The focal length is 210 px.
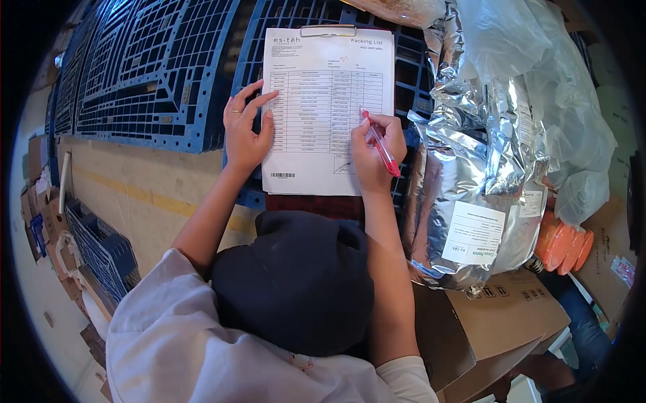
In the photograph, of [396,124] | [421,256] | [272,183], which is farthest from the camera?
[272,183]

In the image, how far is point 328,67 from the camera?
282 millimetres

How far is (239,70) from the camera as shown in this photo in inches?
11.59

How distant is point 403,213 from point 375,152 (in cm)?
13.0

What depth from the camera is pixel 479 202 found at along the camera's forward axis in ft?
0.72

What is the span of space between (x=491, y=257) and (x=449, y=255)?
81mm

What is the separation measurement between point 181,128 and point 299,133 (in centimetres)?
27.0

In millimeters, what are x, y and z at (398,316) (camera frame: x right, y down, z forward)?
(110, 173, 268)

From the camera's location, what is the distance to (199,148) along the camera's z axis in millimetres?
351

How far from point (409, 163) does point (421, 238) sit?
0.417 feet

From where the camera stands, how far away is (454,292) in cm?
38.1

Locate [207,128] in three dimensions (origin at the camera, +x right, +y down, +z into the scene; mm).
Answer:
(-238, -149, 346)

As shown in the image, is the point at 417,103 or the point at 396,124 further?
the point at 417,103

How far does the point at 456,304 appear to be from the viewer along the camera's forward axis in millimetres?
342

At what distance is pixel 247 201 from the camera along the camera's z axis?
0.38 metres

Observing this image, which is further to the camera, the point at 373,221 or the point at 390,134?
the point at 373,221

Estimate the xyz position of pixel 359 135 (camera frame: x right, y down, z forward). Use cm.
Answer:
(4.5, -9.5, 27.7)

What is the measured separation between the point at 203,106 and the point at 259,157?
176mm

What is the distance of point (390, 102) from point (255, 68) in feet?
0.78

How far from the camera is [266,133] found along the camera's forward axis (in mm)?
302

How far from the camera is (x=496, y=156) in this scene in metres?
0.20

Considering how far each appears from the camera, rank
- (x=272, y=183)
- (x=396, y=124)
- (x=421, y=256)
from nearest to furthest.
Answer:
(x=396, y=124) → (x=421, y=256) → (x=272, y=183)
